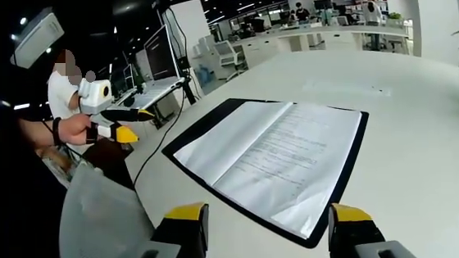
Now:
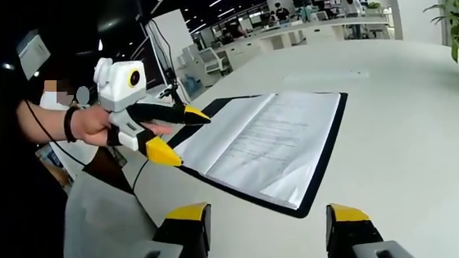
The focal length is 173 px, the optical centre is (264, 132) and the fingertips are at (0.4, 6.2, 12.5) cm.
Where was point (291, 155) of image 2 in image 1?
[306, 179]
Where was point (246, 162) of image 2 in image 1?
[258, 179]
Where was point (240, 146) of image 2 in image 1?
[252, 159]
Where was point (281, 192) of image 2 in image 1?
[293, 221]
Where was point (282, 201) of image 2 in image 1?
[293, 230]
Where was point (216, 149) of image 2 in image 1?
[226, 159]
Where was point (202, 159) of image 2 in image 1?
[210, 167]
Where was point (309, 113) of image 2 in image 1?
[328, 131]
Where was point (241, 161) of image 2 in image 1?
[252, 178]
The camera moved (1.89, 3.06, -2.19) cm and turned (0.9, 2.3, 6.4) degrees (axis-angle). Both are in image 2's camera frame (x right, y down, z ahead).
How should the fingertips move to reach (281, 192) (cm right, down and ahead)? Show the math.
In image 1: (293, 221)
Lens distortion: too large to triangulate
Depth by eye ≈ 21.5 cm
Right of the camera ≈ 2.2 cm
Down from the camera ≈ 7.9 cm
From the fingertips = (right, down, depth) − fingertips = (2.2, 7.9, 21.5) − (0.4, 6.2, 12.5) = (1.8, 1.7, 9.0) cm
Between the fingers? no
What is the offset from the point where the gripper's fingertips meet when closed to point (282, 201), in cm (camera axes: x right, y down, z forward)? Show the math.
In image 1: (293, 230)
Lens distortion: too large to triangulate
Depth by eye ≈ 20.9 cm
Right of the camera ≈ 2.2 cm
Down from the camera ≈ 8.8 cm
From the fingertips = (right, down, depth) − fingertips = (2.2, 8.8, 20.9) − (0.4, 6.2, 12.5) = (1.8, 2.6, 8.4) cm
Between the fingers? no
